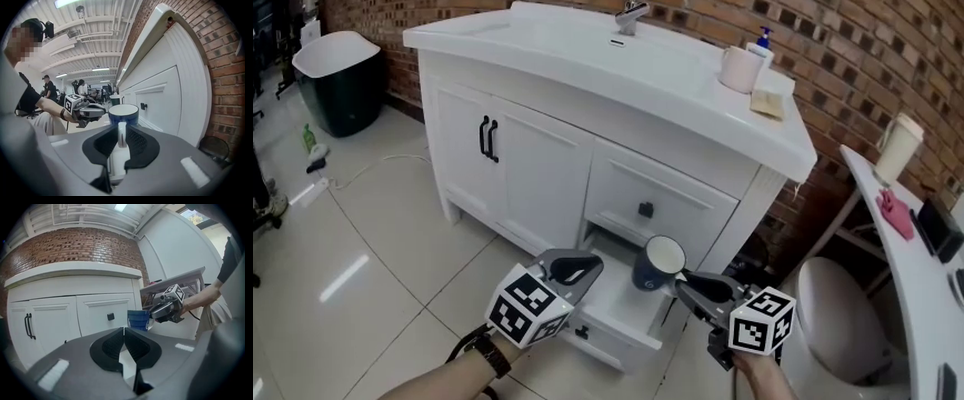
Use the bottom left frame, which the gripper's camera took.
Q: Tell me how far into the scene the point at (x=114, y=325) sits, measured from the camera. Tell me briefly.
A: The depth of the point at (x=114, y=325) is 26.5 centimeters.
Q: The point at (x=148, y=265) or the point at (x=121, y=287): which one is nearer the camera? Answer in a sentence.
A: Between the point at (x=148, y=265) and the point at (x=121, y=287), the lens is nearest to the point at (x=121, y=287).
Q: Is the point at (x=130, y=309) at less than 20 centimeters from the camera?
A: No
